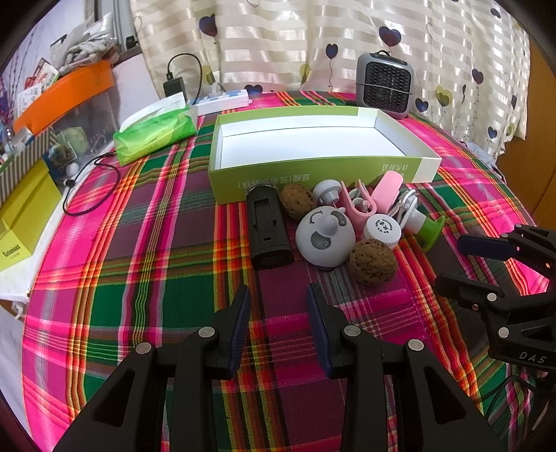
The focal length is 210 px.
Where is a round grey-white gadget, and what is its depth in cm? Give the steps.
Location: (325, 236)
Edge pixels: (312, 210), (338, 265)
Size in pixels = sqrt((338 - 312)^2 + (265 - 210)^2) = 61 px
Real size ≈ 4.0 cm
Distance from the camera = focal length * real size / size in pixels = 210 * 4.0 / 61 = 13.8 cm
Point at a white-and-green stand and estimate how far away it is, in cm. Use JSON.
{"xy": [427, 226], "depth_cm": 13.2}
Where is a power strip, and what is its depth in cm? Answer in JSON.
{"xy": [222, 101], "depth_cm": 36.0}
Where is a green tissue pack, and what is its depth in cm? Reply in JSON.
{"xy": [156, 136], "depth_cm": 25.3}
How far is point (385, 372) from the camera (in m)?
0.06
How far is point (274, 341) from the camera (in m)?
0.11
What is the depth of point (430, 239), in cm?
13.1
